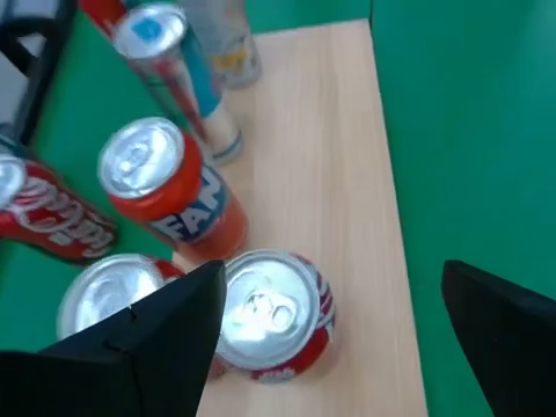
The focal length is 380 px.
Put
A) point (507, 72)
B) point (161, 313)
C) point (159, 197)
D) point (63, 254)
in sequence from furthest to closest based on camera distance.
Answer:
1. point (507, 72)
2. point (63, 254)
3. point (159, 197)
4. point (161, 313)

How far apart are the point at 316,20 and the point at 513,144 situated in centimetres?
30.3

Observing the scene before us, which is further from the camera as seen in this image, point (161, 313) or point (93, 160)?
point (93, 160)

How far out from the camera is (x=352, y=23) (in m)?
0.426

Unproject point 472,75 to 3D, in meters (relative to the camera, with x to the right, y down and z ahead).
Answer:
(0.226, -0.154, 0.421)

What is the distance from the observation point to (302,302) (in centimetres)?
17.4

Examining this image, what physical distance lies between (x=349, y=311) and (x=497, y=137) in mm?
252

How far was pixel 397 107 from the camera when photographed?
420 millimetres

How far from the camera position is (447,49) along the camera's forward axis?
44.6 centimetres

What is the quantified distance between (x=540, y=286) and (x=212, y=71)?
0.327m

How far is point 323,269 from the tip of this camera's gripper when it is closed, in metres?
0.200

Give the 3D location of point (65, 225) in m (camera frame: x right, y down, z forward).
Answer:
(-0.186, 0.015, 0.338)

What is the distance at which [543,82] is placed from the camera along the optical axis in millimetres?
399

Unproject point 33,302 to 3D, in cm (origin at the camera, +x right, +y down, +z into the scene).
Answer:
(-24.9, 9.6, 39.2)

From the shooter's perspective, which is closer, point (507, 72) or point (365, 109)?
point (365, 109)

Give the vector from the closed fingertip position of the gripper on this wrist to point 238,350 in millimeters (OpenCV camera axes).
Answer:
(-34, 43, 59)

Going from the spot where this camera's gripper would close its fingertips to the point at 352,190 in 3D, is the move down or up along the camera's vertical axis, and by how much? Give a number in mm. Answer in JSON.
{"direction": "up", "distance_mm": 36}

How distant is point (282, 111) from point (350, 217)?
0.454 feet

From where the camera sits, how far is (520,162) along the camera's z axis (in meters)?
0.362

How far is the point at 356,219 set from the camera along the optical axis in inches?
12.63

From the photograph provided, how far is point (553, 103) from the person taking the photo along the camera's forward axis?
38.6cm

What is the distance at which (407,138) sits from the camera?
40.0cm

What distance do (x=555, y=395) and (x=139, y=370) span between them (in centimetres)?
7.2

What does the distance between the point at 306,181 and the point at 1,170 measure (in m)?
0.248

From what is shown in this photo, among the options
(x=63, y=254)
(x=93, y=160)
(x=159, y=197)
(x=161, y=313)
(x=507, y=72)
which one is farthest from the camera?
(x=93, y=160)

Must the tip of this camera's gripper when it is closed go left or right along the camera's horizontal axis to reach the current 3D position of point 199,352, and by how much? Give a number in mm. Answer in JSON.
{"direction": "left", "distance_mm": 34}
